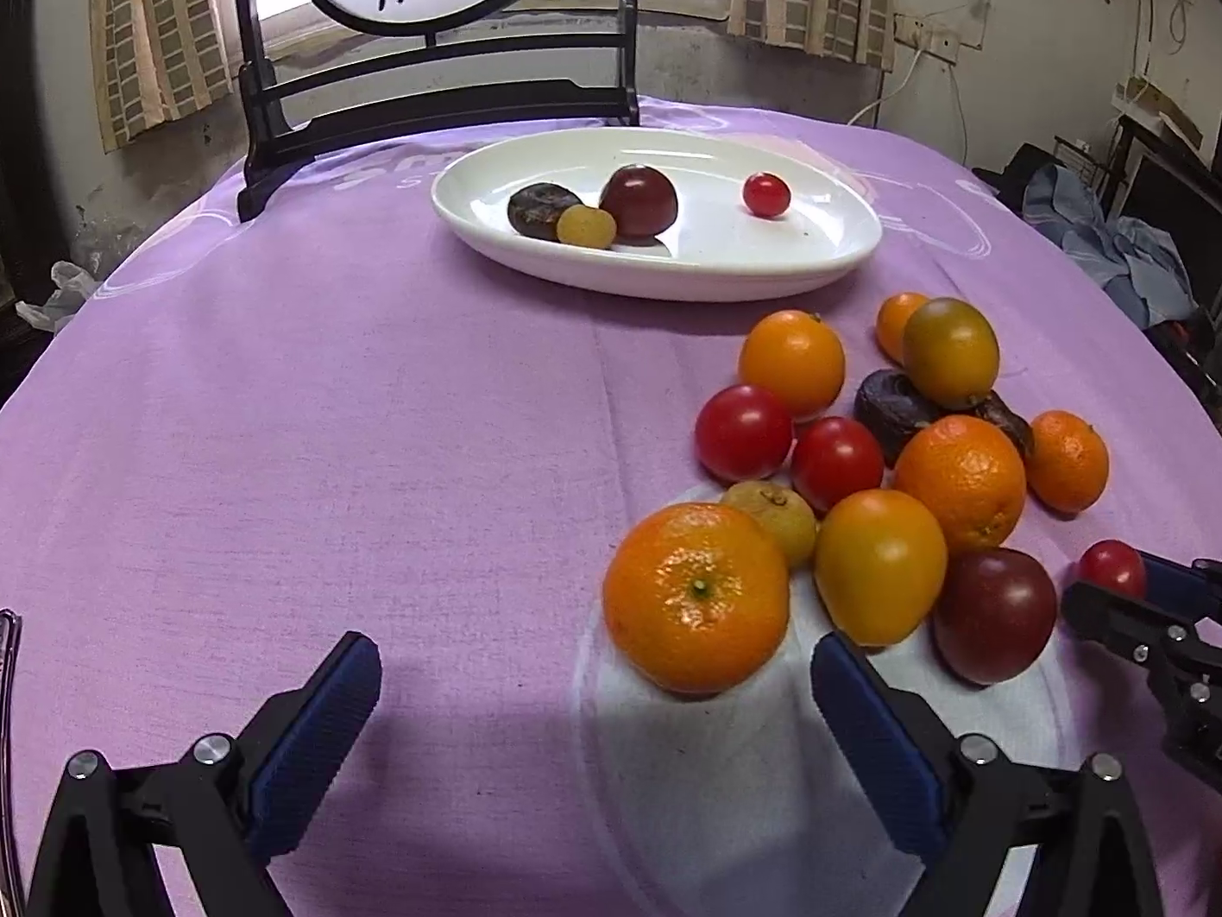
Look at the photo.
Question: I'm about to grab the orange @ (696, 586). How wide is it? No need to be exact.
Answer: approx. 4 cm

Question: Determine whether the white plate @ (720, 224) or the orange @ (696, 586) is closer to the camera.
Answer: the orange

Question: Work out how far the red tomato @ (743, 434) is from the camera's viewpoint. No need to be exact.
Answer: approx. 15 cm

